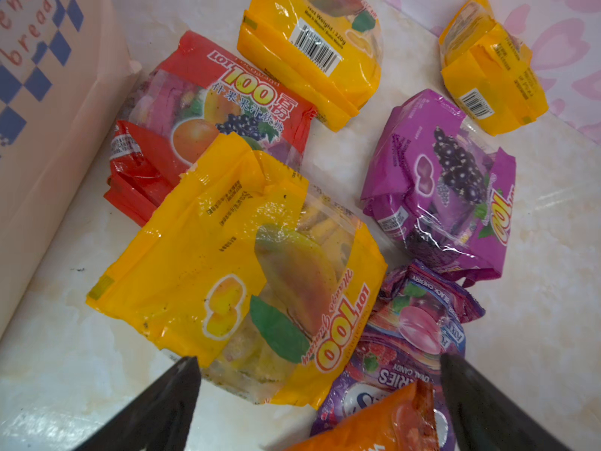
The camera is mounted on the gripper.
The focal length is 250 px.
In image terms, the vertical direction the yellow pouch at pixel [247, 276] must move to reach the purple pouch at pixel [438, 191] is up.
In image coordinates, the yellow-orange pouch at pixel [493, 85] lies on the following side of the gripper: right.
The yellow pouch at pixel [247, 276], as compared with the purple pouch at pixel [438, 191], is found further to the left in the image.
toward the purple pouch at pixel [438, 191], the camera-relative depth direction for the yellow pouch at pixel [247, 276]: farther
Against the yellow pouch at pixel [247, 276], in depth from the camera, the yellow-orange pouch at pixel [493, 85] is farther.
